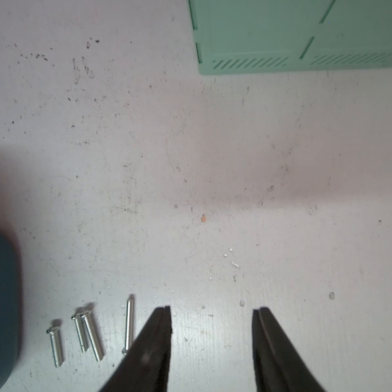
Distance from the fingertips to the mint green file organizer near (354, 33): 18.9 cm.
